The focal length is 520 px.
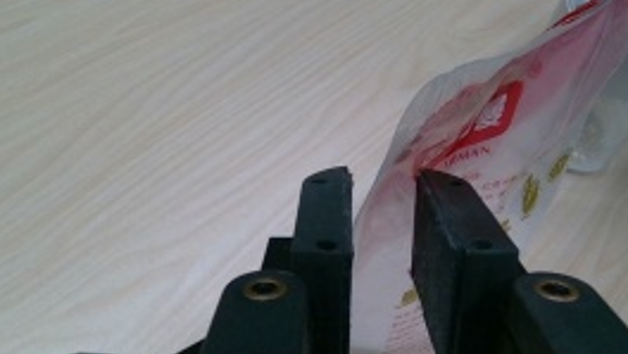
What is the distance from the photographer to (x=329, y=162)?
33.4 cm

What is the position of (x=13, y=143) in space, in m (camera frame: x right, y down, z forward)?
(-0.184, -0.020, 0.332)

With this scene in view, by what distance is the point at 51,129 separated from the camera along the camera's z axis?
0.34 meters

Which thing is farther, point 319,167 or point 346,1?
point 346,1

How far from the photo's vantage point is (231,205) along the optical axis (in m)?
0.31

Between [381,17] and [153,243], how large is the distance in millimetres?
265

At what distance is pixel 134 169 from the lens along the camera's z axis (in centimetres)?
32.3

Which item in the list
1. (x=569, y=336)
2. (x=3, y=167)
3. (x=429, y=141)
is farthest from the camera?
(x=3, y=167)

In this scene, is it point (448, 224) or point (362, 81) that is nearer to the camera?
point (448, 224)

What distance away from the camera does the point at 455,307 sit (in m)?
0.08

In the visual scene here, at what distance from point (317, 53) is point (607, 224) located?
0.778 feet

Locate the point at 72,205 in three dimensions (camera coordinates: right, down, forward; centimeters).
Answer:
(-13.8, 1.7, 30.5)

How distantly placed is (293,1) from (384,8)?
0.08 meters

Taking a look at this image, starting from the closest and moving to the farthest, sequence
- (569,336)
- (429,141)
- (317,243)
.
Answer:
1. (569,336)
2. (317,243)
3. (429,141)

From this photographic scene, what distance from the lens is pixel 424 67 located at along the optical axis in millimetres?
399

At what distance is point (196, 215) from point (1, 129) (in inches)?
5.58

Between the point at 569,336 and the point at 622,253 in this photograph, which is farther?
the point at 622,253

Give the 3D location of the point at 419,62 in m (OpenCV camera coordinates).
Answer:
(0.082, -0.088, 0.401)

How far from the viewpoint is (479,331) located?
0.265 ft

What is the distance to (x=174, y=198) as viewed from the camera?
12.25 inches

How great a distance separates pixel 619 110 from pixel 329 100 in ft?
0.61

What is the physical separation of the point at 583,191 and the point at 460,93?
10.69 inches

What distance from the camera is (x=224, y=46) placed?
402 mm
